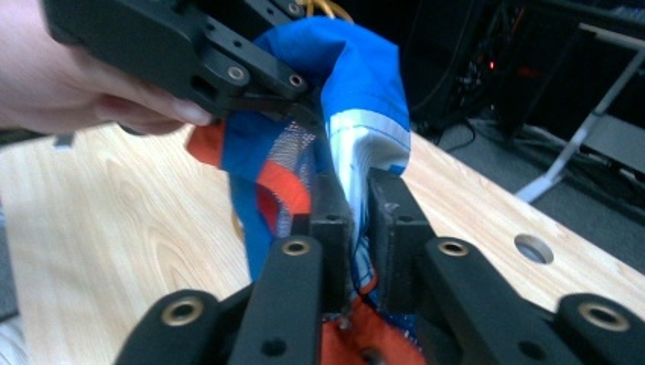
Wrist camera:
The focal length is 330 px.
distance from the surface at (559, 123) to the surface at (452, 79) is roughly 55 cm
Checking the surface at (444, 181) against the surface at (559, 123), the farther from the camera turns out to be the surface at (559, 123).
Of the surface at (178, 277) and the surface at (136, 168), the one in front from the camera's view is the surface at (178, 277).
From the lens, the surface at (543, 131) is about 181 cm away.
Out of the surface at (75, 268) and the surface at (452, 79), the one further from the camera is the surface at (452, 79).
